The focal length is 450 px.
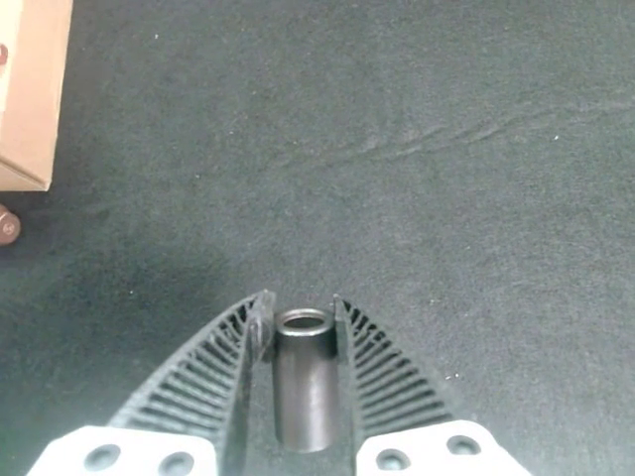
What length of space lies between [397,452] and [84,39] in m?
0.262

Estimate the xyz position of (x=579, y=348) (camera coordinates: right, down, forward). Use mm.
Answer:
(112, 49, 201)

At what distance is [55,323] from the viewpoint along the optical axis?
207 mm

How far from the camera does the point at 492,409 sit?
0.195 m

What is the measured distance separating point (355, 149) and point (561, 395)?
0.481 feet

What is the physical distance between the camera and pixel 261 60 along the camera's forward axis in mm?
239

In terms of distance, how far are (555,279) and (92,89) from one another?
0.818ft

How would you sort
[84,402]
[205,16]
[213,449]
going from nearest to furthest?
[213,449] < [84,402] < [205,16]

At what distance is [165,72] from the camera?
0.779ft

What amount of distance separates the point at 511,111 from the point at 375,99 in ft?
0.229

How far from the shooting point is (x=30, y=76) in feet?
0.668

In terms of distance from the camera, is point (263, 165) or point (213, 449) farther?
point (263, 165)

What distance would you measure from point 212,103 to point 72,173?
77 mm

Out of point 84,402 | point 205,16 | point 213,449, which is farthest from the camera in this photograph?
point 205,16

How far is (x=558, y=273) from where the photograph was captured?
209 millimetres

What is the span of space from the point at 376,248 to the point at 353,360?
114mm

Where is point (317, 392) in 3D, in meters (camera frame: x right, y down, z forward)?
(-0.003, 0.044, 0.127)

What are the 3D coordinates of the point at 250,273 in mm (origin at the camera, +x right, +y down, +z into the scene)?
(-37, 17, 212)

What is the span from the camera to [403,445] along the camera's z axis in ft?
0.255

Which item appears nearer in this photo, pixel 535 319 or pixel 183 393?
pixel 183 393

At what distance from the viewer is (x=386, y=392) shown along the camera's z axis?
93mm

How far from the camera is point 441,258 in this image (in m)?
0.212

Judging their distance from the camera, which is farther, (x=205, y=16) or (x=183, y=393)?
(x=205, y=16)
